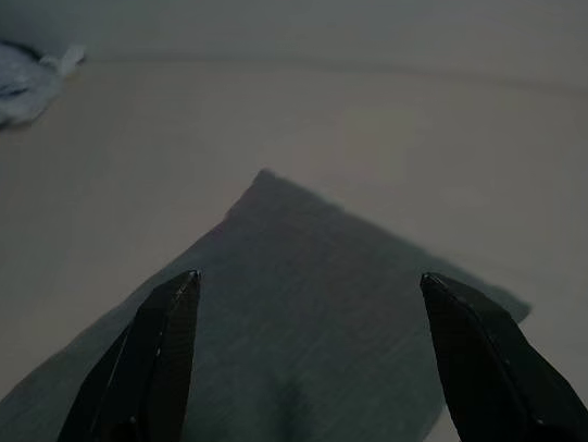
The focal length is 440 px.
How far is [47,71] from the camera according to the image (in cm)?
79.3

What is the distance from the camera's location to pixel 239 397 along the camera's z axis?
252mm

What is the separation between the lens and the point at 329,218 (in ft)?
1.21

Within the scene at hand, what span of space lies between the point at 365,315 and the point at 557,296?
23.6 centimetres

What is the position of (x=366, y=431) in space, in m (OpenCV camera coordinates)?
(0.040, 0.116, 0.244)

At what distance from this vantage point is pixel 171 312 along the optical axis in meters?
0.09

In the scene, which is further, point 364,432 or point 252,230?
point 252,230

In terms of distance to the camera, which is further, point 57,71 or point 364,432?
point 57,71

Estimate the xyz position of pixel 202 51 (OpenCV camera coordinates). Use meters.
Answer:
(-0.168, -0.310, 0.805)

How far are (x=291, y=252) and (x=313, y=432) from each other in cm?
13.6

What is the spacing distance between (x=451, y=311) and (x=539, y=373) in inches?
0.92

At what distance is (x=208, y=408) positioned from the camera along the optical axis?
0.25 meters

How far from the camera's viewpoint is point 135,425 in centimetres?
6.6

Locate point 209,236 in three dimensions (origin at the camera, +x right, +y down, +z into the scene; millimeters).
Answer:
(-73, 13, 376)

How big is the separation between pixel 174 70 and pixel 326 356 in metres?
0.68

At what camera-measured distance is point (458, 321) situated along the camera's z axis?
0.09 m

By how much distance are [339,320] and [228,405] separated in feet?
0.29

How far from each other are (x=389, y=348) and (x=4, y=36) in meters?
0.92

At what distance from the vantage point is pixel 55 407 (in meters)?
0.27

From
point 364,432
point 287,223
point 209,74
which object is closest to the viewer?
point 364,432

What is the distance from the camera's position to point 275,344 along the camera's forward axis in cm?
27.6

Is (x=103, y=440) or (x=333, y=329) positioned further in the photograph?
(x=333, y=329)

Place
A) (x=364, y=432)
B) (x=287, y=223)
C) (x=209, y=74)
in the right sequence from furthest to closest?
(x=209, y=74) > (x=287, y=223) > (x=364, y=432)
